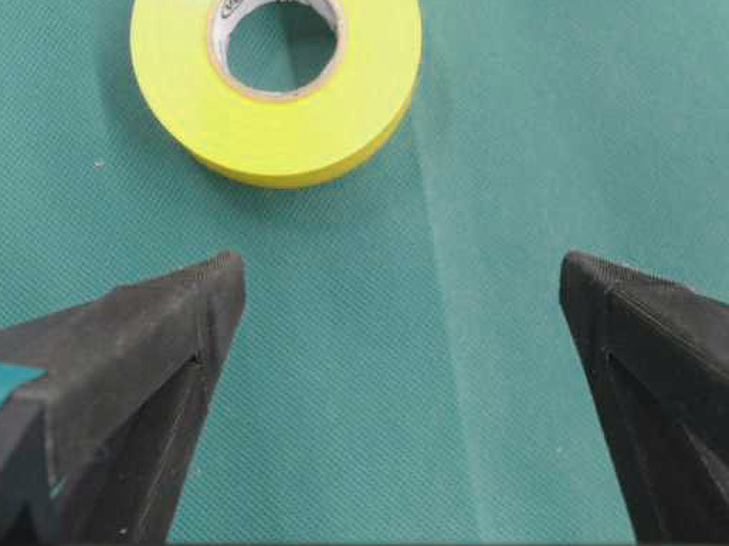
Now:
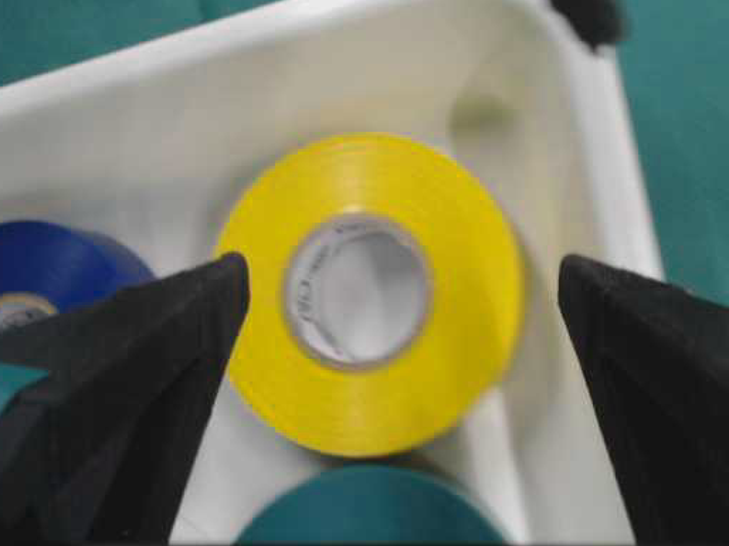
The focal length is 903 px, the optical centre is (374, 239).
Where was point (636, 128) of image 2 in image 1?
out of view
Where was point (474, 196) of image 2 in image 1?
out of view
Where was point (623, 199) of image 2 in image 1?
out of view
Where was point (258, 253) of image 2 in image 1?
out of view
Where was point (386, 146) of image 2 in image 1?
out of view
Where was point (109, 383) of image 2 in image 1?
on the gripper
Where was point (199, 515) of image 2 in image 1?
out of view
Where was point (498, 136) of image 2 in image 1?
out of view
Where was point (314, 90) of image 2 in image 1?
out of view
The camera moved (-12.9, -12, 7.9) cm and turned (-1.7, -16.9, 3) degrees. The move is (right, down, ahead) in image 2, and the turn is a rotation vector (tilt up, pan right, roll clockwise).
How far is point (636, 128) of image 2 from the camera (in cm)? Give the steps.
Match in image 1: out of view, so can't triangulate
Estimated depth ≈ 20.9 cm
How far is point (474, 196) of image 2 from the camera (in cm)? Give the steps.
Match in image 1: out of view, so can't triangulate
Estimated depth ≈ 19.5 cm
